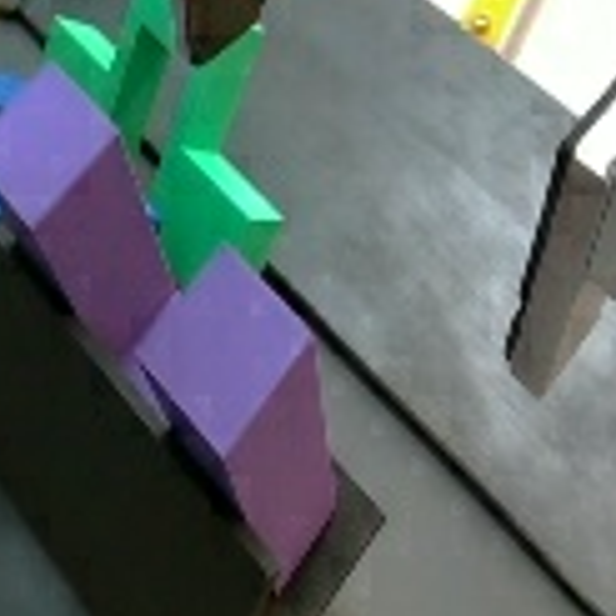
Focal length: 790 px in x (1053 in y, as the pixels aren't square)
Which one's further back, point [87, 217] or point [483, 388]?
point [483, 388]

Identify whichever of point [318, 77] and point [333, 428] lies farther from the camera.
point [318, 77]

Which one is closer up, point [588, 217] or point [603, 338]?
point [588, 217]

Q: distance between point [87, 217] and point [603, 338]? A rough figure will do.
0.32 m

Straight-line distance, point [333, 428] to point [318, 77]? A rough figure will do.
0.21 m

Let me know the depth of point [167, 242]. A rough figure will do.
0.41 m

Could you tell me how far apart point [167, 242] and point [588, 217] really are? A rough figure will do.
0.32 m

